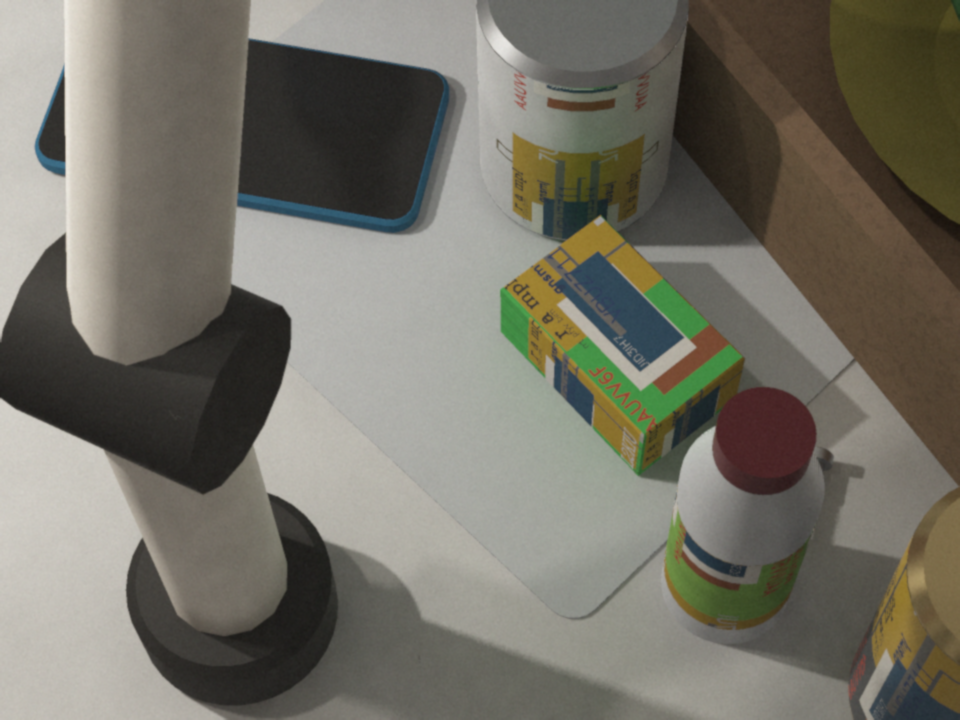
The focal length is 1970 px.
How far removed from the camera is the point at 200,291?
48.4 centimetres

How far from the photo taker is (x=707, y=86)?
2.401ft

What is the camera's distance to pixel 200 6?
1.388ft

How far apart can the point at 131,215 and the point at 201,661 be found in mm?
236

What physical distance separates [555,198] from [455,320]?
6.1 centimetres

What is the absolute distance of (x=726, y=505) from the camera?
0.60m

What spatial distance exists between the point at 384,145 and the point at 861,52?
192 millimetres

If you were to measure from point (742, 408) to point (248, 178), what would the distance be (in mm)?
261

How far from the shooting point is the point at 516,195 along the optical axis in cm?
74.5

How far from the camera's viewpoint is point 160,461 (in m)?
0.50

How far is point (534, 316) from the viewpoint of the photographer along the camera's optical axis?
2.328 ft

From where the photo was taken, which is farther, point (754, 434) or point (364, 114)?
point (364, 114)

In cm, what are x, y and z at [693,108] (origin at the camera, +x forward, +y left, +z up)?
(75.4, -8.2, 9.6)

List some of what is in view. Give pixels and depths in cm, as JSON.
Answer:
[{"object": "box", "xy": [620, 344], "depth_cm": 70.4}, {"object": "can", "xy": [577, 107], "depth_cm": 67.9}]

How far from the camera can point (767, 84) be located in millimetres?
705

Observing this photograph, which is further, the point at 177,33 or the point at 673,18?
the point at 673,18

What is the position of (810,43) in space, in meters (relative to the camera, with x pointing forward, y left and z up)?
(0.801, -0.135, 0.129)

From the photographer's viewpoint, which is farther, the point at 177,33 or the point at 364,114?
the point at 364,114
